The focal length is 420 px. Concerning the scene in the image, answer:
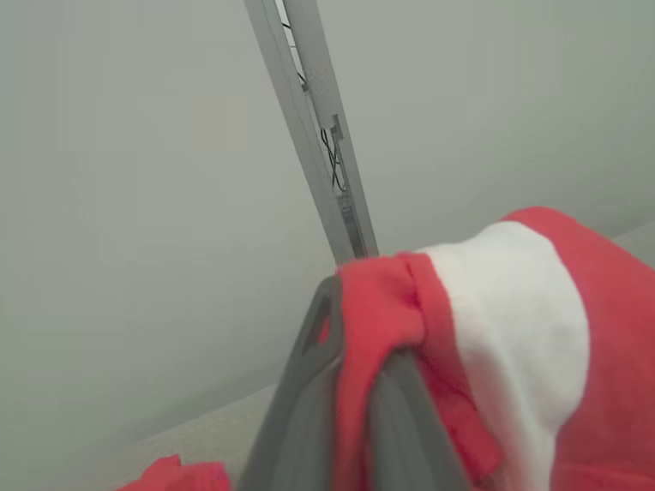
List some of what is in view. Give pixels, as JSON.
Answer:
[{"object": "garment", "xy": [621, 377]}]

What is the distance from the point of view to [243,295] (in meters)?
0.612

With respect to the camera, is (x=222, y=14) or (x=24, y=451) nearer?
(x=222, y=14)

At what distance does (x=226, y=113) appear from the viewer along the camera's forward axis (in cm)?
47.4

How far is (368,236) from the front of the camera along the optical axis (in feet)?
2.029

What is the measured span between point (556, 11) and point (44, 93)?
0.582m

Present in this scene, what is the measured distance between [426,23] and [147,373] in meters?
0.610

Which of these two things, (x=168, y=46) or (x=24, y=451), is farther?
(x=24, y=451)

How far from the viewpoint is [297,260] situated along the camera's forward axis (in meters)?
0.603

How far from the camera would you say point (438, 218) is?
2.058ft

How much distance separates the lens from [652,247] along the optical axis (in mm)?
423

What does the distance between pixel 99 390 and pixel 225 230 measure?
32.2 centimetres

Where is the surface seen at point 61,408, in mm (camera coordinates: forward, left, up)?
(647, 389, -239)

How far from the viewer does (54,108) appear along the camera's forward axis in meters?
0.430

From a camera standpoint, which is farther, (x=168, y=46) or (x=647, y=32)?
(x=647, y=32)

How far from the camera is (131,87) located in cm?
43.7

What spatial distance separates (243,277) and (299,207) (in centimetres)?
12.7

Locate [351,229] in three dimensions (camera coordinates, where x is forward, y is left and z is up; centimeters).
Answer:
(60.5, -3.5, 2.3)
